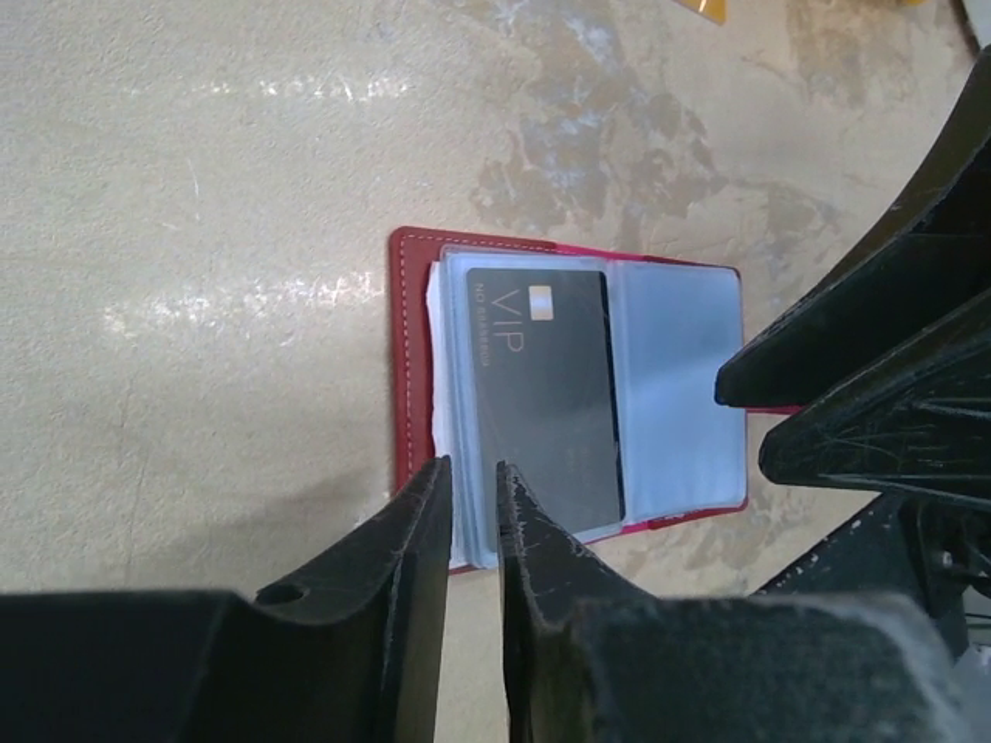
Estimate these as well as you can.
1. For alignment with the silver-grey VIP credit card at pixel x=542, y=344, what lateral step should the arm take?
Roughly 0.8 inches right.
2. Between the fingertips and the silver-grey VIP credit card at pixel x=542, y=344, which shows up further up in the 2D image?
The silver-grey VIP credit card at pixel x=542, y=344 is further up in the 2D image.
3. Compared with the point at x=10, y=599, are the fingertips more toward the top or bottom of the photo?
The fingertips are closer to the top edge than the point at x=10, y=599.
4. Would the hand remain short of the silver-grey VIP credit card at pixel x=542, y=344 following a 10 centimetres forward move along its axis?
no
